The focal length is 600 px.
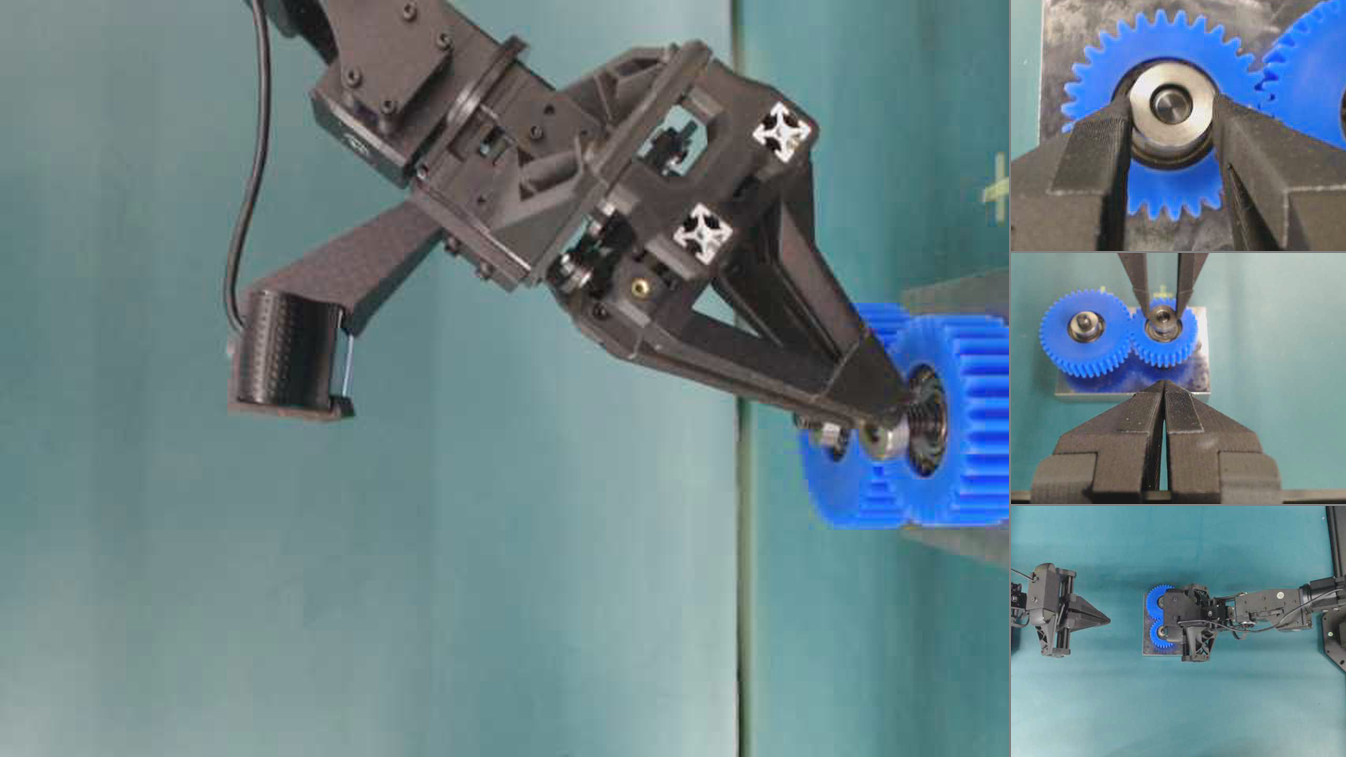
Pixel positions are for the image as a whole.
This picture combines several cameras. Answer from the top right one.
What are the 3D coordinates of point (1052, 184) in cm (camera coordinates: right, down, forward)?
(-1.9, 0.9, 9.0)

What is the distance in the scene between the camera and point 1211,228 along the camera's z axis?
22.3cm

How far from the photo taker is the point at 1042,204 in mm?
84

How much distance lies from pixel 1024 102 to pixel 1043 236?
0.572ft

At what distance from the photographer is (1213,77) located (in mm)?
186

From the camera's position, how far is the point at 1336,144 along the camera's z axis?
0.19 m

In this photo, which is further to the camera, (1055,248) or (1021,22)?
(1021,22)

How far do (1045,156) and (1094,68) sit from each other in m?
0.08

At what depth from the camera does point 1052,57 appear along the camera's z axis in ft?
0.73

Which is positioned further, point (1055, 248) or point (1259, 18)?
point (1259, 18)

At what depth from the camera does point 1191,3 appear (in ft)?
0.75

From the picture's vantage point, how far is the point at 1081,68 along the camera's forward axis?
0.597 ft

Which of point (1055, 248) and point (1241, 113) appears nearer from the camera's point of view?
point (1055, 248)

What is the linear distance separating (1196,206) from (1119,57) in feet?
0.17

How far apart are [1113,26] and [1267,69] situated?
6.5 centimetres

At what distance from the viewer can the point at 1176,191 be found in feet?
0.60

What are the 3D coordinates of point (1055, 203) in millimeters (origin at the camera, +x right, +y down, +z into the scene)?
(-17, 11, 84)

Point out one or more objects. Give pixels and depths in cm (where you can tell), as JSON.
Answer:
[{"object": "grey metal plate", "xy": [1070, 19], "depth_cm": 22.3}, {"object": "shaft", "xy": [1171, 104], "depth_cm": 17.9}, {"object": "silver washer", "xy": [1172, 77]}]
